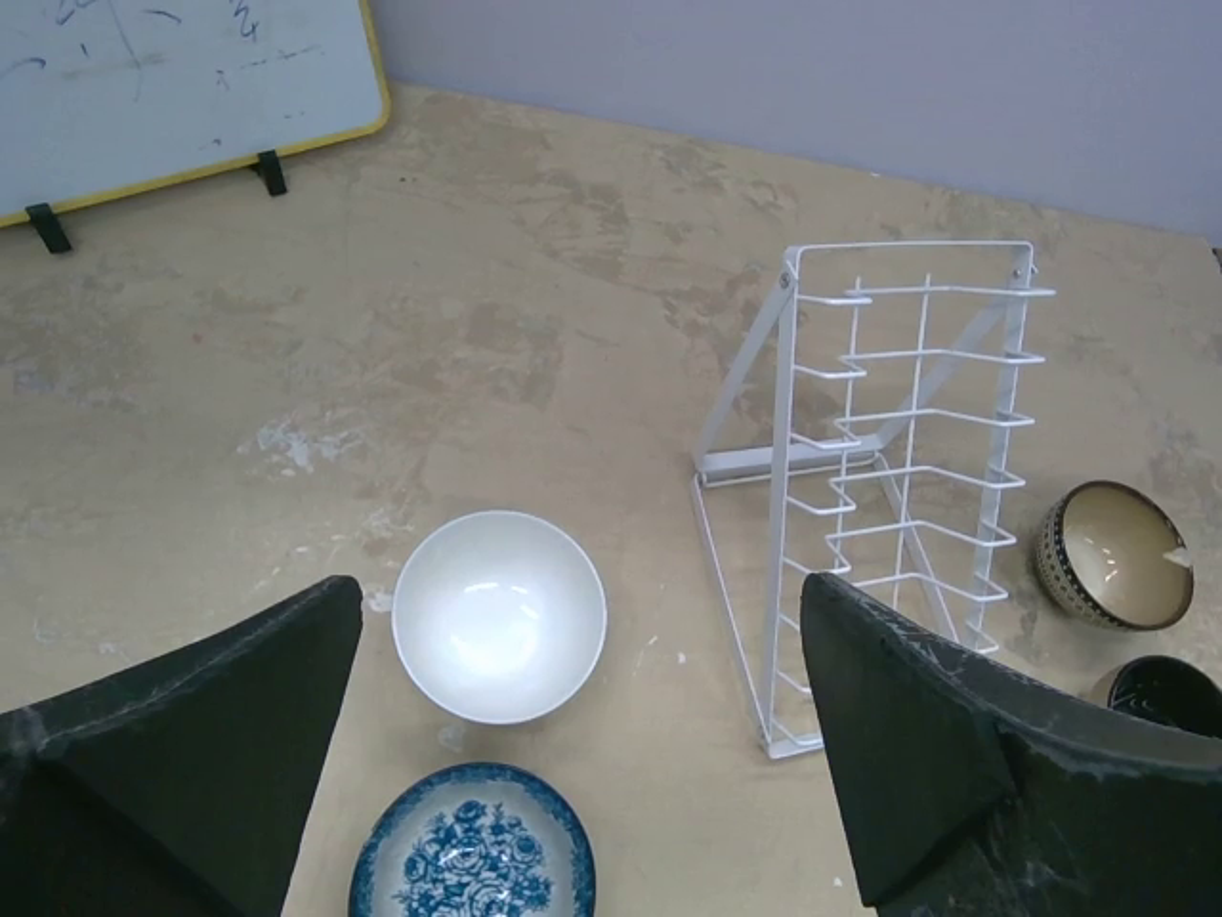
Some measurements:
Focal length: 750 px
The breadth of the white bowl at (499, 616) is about 119 mm.
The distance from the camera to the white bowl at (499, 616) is 442 mm.
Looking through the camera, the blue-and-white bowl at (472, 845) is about 407 mm away.
